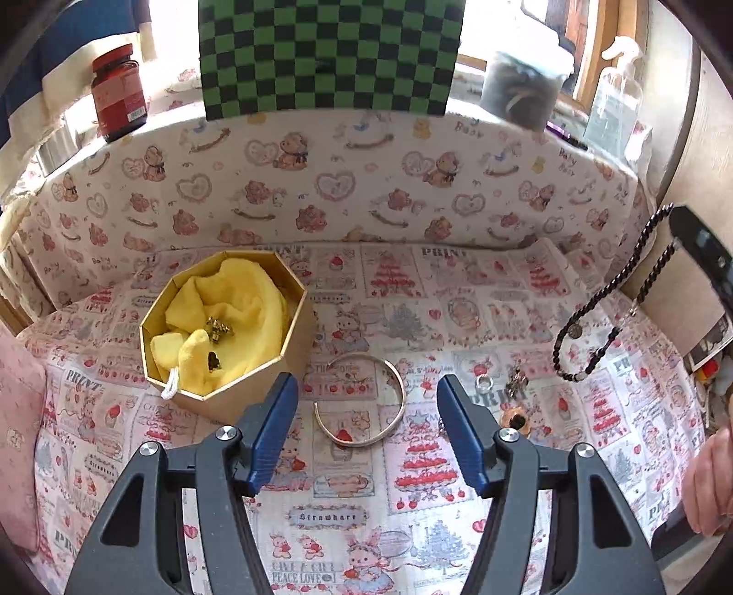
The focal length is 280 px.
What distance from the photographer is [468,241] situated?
302 millimetres

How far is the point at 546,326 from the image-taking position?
230mm

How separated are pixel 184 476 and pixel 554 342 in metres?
0.28

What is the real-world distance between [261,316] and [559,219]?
346 millimetres

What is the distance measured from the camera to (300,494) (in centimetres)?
13.3

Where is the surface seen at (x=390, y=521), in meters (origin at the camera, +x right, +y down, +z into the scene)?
(0.015, 0.125, 0.128)

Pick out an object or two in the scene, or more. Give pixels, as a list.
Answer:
- open silver cuff bangle [364, 405]

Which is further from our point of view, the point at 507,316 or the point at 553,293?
the point at 553,293

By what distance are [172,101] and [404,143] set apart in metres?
0.28

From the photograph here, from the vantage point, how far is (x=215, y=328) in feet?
0.62

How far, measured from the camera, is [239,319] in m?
0.19

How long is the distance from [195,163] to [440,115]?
20.3 cm

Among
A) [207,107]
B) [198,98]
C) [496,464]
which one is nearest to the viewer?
[496,464]

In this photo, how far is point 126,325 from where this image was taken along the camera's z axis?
0.19m

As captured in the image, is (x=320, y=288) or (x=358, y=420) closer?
(x=358, y=420)

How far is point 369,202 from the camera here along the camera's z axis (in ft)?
0.83

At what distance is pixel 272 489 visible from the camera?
13.1 centimetres

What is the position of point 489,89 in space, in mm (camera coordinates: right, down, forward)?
(128, -223, 204)
